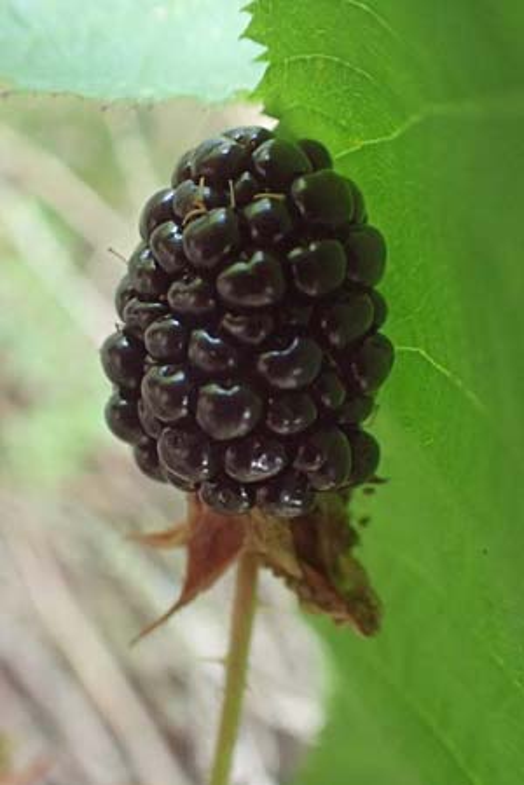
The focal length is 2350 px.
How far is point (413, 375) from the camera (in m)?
0.14
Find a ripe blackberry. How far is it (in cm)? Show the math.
Pixel: (252, 327)
Edges: (245, 511), (259, 128)
Apparent size = sqrt((259 - 245)**2 + (511 - 128)**2) = 383 px
Physical size ~ 2.3 cm
Distance from the camera = focal length * physical size / apparent size = 2350 * 2.3 / 383 = 14.1 cm
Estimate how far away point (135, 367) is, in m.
0.15
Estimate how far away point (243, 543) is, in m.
0.16
